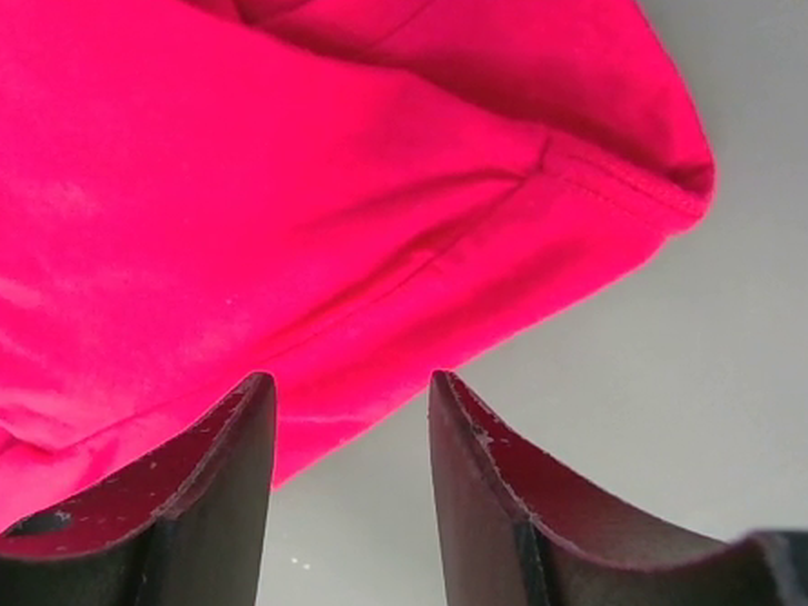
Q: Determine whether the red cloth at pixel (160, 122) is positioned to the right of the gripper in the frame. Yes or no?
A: No.
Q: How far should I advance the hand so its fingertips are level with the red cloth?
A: Only counting the approach direction, the red cloth is forward of the fingertip plane by 6.5 centimetres.
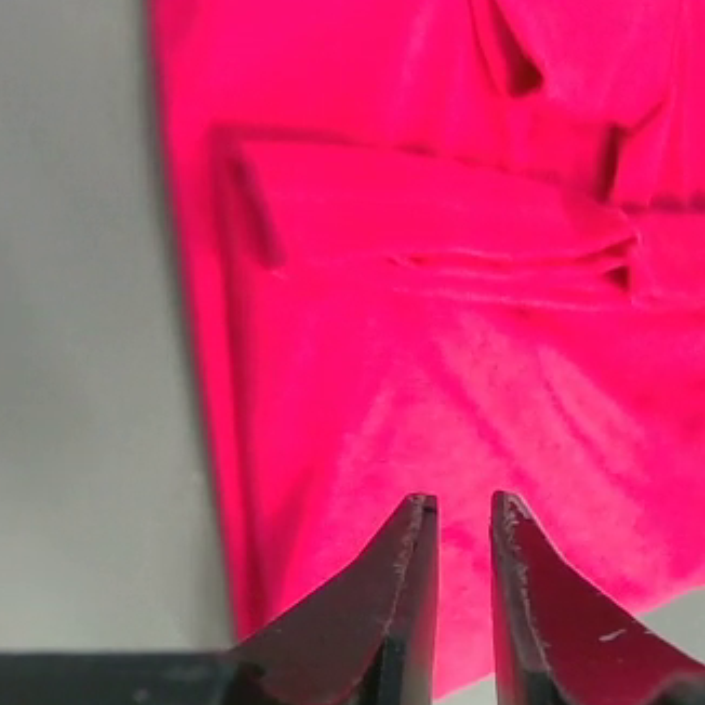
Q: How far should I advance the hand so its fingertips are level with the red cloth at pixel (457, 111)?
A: Only counting the approach direction, the red cloth is forward of the fingertip plane by 13.3 centimetres.
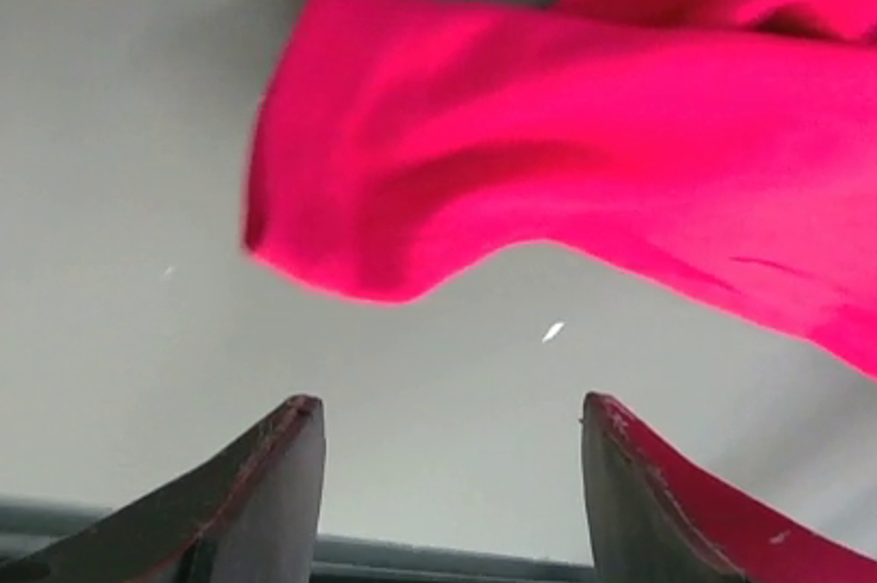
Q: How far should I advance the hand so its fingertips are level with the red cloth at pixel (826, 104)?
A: Only counting the approach direction, the red cloth is forward of the fingertip plane by 10.0 centimetres.
